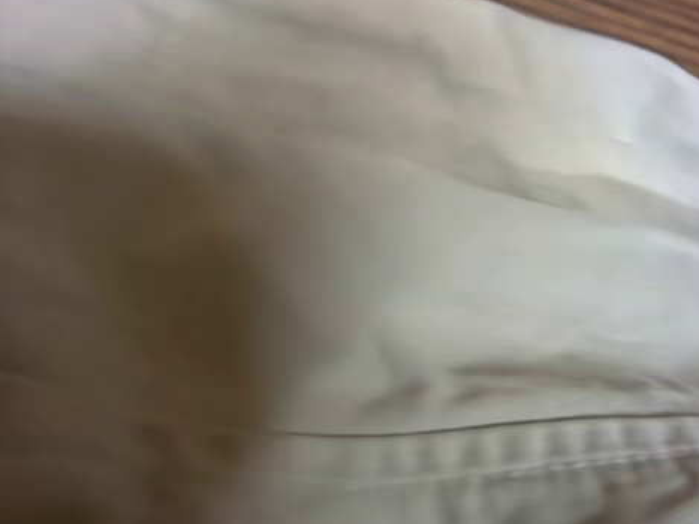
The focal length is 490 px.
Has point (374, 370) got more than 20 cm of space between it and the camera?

nope

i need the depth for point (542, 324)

11.9 cm

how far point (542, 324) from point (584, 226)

2.8 cm

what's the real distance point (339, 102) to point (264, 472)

8.5 cm

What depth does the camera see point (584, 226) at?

12.1 cm

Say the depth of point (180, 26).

10.5 cm

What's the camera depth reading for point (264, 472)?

10.9 cm

